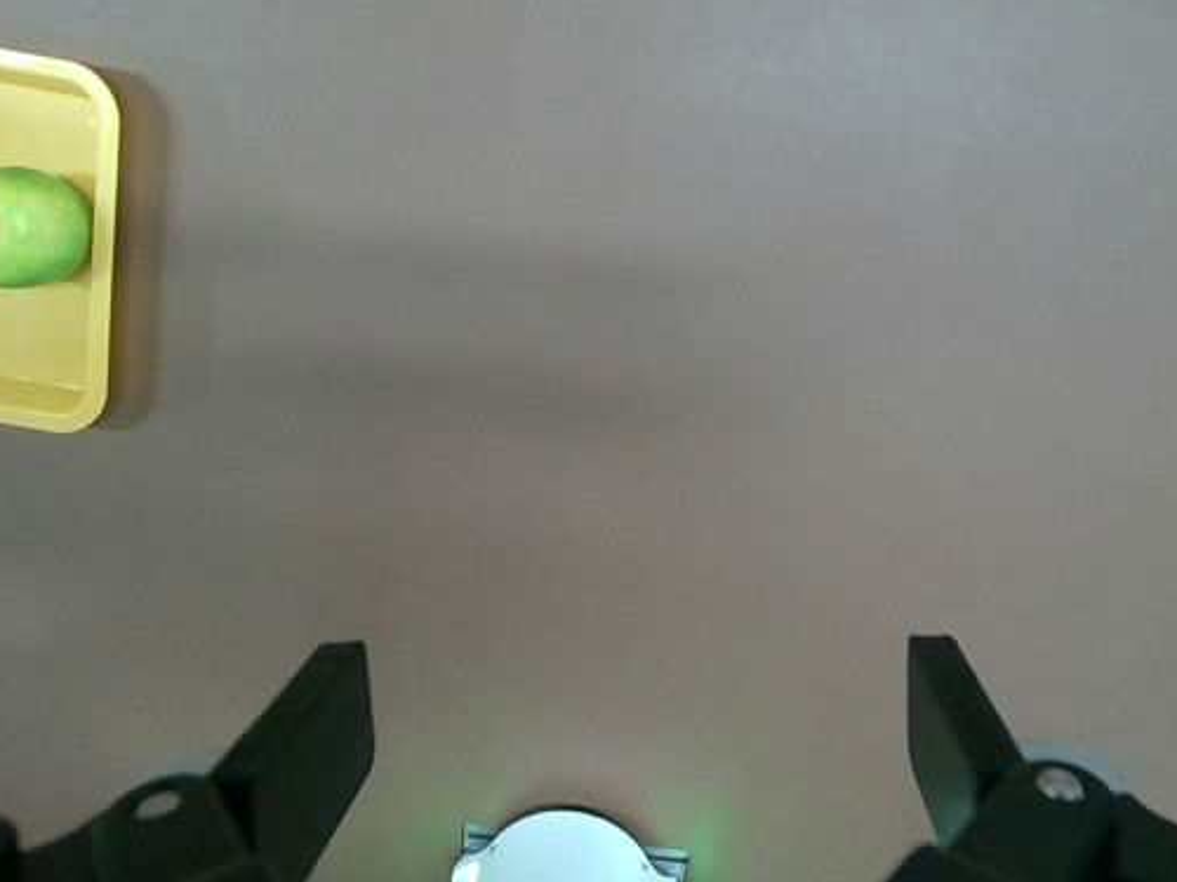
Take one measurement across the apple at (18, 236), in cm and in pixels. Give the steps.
Physical span ~ 7.9 cm
Edge pixels: (18, 168), (18, 288)
Span in the image = 288 - 168 = 120 px
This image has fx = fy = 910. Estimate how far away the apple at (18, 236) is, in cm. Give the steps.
Depth = focal length * physical span / span in the image = 910 * 7.9 / 120 = 59.9 cm
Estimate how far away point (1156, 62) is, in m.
0.612
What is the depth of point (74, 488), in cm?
69.7
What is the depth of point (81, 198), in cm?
62.2
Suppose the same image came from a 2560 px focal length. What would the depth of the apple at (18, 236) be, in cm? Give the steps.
Depth = focal length * physical span / span in the image = 2560 * 7.9 / 120 = 168.5 cm
